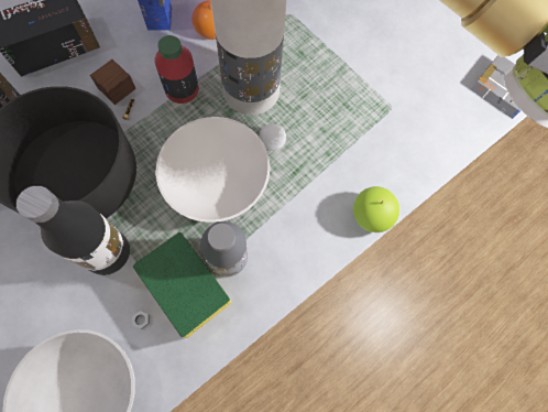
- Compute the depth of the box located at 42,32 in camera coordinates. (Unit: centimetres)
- Approximately 69.6 centimetres.
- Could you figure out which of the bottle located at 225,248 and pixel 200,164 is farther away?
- Pixel 200,164, it's more distant.
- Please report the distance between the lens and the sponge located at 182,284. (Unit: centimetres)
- I'd estimate 63.6 centimetres.
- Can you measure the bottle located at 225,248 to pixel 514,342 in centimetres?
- 117.7 centimetres or so.
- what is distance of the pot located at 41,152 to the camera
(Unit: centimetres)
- Roughly 71.7 centimetres from the viewpoint.
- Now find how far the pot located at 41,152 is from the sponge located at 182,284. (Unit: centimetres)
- Looks like 28.7 centimetres.
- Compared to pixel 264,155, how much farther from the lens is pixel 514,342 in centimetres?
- Depth difference is 72.5 centimetres.
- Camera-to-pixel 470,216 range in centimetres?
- Roughly 151.2 centimetres.
